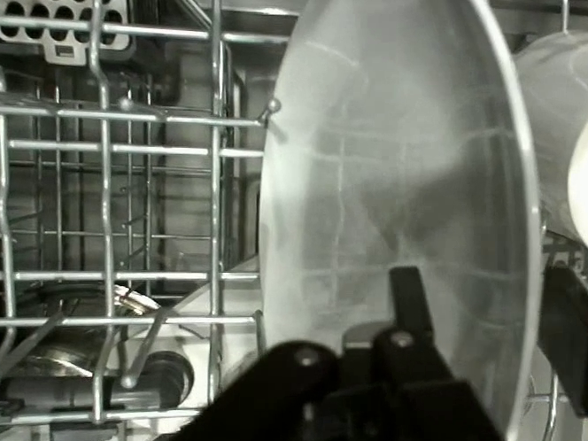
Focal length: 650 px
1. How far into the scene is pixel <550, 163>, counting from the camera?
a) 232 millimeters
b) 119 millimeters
a)
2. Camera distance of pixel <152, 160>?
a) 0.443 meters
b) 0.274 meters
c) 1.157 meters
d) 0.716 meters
d)
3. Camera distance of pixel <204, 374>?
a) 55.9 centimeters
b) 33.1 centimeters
b)
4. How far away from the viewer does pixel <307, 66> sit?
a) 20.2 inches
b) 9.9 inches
b)
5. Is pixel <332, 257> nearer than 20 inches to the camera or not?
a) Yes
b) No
a)
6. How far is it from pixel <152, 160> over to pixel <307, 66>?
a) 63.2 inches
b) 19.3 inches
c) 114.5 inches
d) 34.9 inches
b)
